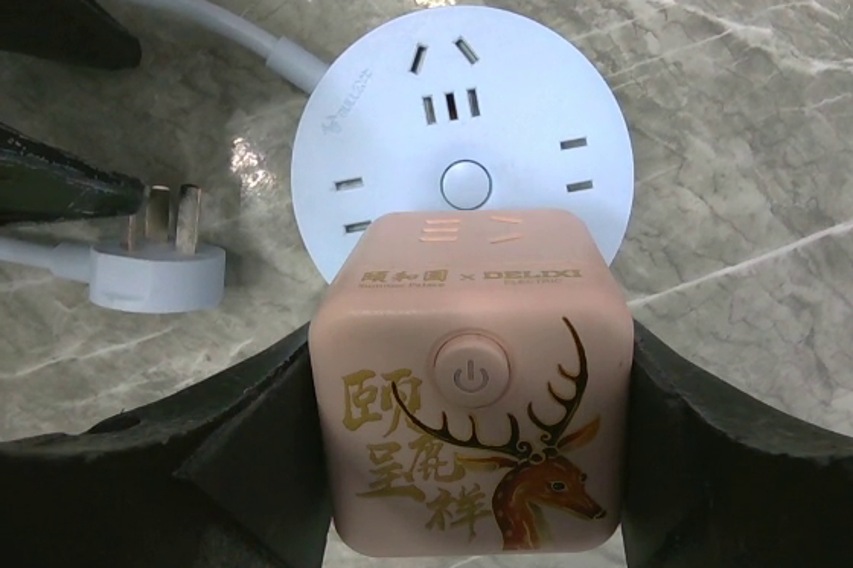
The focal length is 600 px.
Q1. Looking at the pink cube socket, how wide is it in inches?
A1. 2.1

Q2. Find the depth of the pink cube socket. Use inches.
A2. 4.1

